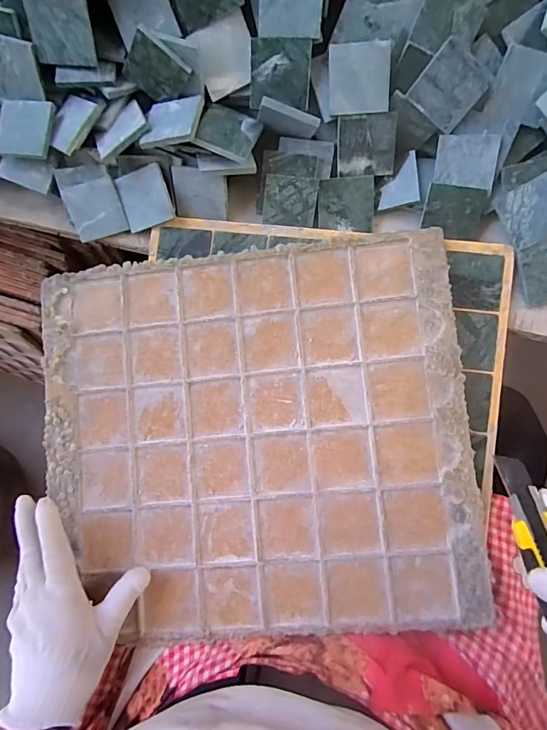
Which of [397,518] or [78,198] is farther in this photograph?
[78,198]

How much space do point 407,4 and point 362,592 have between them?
1.510 ft

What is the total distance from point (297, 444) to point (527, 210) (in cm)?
27.4

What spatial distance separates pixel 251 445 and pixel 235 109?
287 mm

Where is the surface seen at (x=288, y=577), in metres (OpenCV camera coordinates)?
(0.013, 0.175, 0.353)

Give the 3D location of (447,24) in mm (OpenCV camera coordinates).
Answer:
(135, -264, 331)

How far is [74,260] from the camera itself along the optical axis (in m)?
0.539

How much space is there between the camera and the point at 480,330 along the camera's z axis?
0.366 m

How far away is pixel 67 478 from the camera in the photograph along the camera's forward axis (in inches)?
14.56

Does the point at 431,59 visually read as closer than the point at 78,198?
Yes

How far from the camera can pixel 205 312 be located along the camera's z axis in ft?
1.259

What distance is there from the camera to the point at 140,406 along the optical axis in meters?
0.379

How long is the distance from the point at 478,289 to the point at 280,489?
0.240m

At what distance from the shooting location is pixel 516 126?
350mm

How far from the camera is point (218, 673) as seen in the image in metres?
0.325

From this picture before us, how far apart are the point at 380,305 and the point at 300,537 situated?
207 mm

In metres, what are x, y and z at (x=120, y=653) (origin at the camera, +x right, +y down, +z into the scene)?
(-0.127, 0.239, 0.355)

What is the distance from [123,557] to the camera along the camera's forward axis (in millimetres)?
364

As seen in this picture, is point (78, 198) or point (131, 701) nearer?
point (131, 701)

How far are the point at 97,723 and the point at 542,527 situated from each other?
36.5 centimetres

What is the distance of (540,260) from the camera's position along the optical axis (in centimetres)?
36.2
